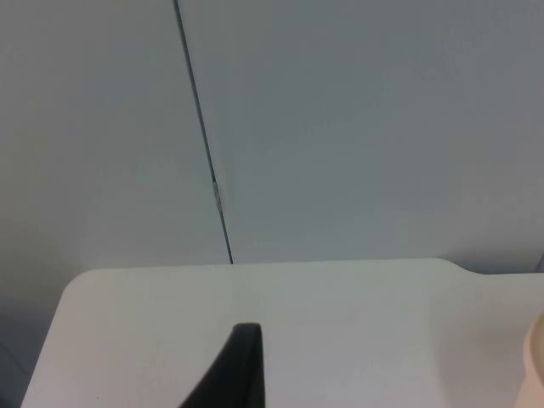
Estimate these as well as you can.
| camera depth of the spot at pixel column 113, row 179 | 57 cm. |
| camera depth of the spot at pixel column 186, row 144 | 53 cm. |
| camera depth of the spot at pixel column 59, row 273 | 70 cm. |
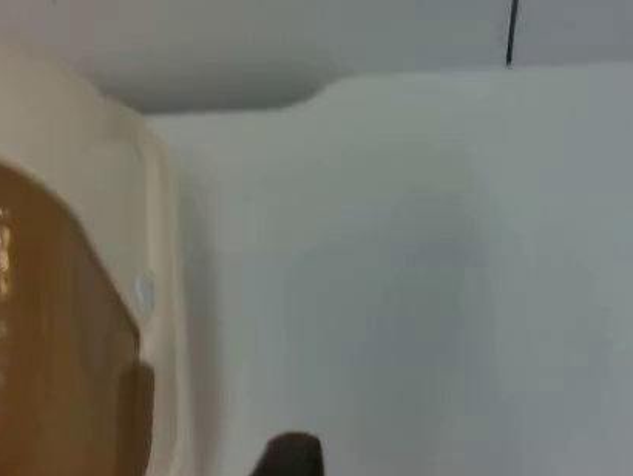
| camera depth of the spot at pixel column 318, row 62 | 65 cm. |
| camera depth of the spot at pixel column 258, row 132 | 64 cm. |
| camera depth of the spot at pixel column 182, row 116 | 66 cm. |
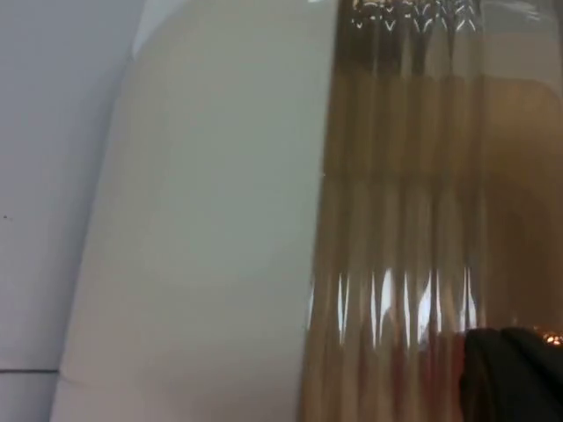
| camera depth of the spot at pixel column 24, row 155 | 42 cm. |
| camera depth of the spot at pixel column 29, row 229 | 42 cm. |
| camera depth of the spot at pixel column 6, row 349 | 41 cm. |
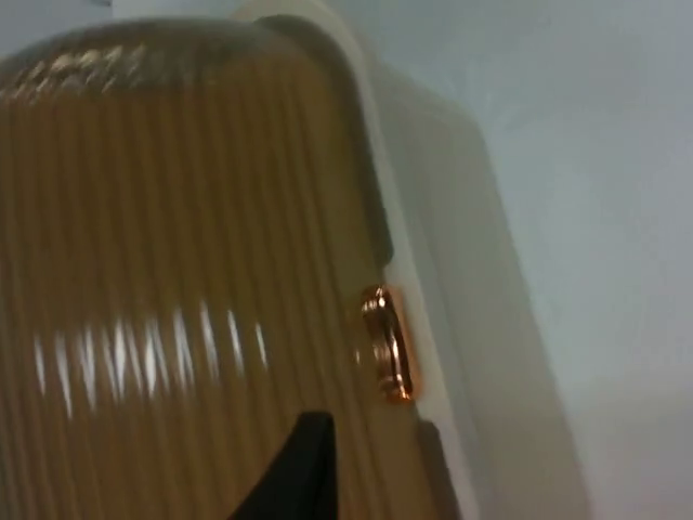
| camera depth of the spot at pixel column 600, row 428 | 33 cm. |
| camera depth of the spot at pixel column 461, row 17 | 38 cm. |
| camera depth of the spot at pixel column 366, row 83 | 28 cm. |
